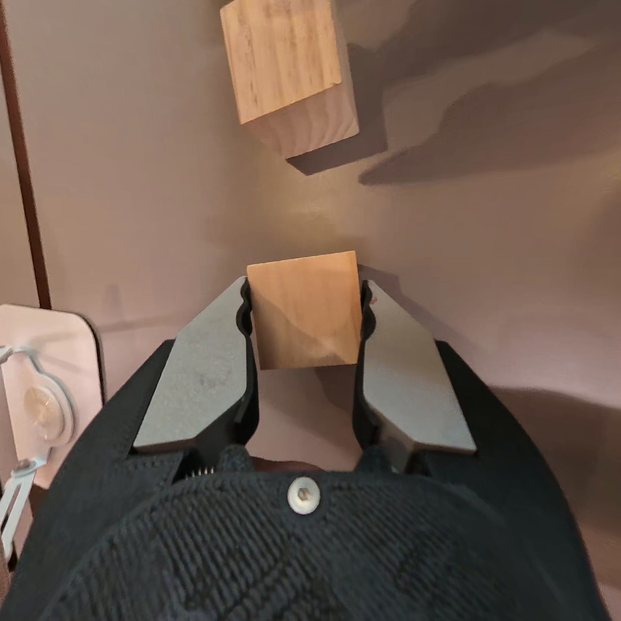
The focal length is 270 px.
- Need to know the nearer one: the spot at pixel (x=308, y=247) or the spot at pixel (x=1, y=389).
- The spot at pixel (x=308, y=247).
- Need to know the nearer one: the spot at pixel (x=254, y=271) or the spot at pixel (x=155, y=384).
- The spot at pixel (x=155, y=384).
- Need to know the nearer one: the spot at pixel (x=397, y=384) or the spot at pixel (x=558, y=357).
- The spot at pixel (x=397, y=384).
- Along the viewing direction, how far away is the spot at pixel (x=208, y=383) (metres)?
- About 0.076 meters.
